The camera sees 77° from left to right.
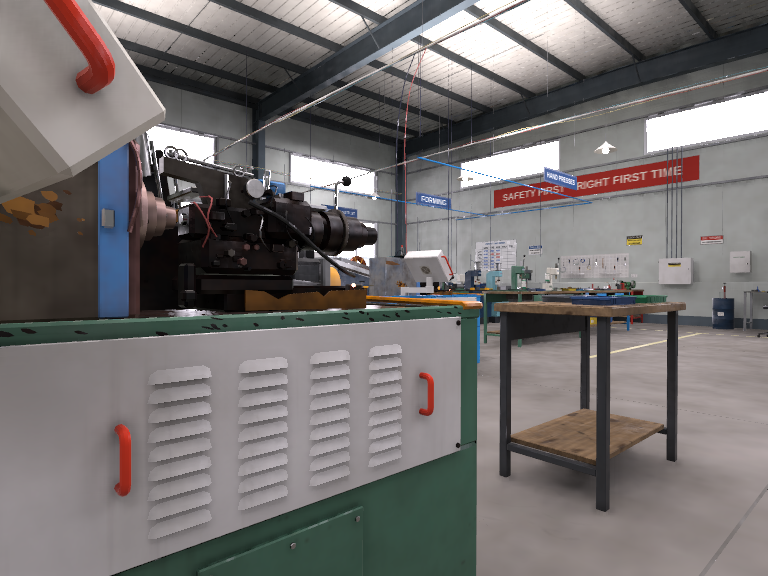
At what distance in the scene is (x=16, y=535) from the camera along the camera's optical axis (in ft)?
2.049

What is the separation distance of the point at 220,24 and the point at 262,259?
11136 mm

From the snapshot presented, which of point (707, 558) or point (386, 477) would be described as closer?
point (386, 477)

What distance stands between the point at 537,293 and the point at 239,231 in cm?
667.8

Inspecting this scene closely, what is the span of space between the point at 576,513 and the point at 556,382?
271.6 cm

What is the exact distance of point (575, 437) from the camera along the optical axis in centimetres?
227.2

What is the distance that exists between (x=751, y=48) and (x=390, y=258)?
1050.0 centimetres

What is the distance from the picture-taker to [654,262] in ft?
38.478

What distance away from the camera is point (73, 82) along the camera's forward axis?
1.201 ft

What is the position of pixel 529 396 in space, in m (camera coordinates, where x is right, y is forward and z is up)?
(1.186, 3.914, -0.884)

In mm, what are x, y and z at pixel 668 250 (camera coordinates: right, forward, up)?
(6811, 11499, 898)

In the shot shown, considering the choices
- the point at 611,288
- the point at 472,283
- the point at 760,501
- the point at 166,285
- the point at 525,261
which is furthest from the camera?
the point at 525,261

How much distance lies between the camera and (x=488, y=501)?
2007mm

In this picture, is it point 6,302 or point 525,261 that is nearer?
point 6,302

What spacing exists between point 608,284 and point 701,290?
207.7cm

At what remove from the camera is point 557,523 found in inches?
71.78

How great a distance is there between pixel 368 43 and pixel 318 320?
10.918 m

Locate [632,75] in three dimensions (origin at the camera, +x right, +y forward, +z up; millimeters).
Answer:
(6184, 11952, 5288)

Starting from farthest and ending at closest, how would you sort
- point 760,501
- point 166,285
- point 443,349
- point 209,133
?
point 209,133, point 760,501, point 166,285, point 443,349

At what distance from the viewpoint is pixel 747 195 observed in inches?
407.83

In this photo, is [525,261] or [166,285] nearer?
[166,285]

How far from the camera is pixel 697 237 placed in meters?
11.053

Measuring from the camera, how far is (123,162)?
2.936ft
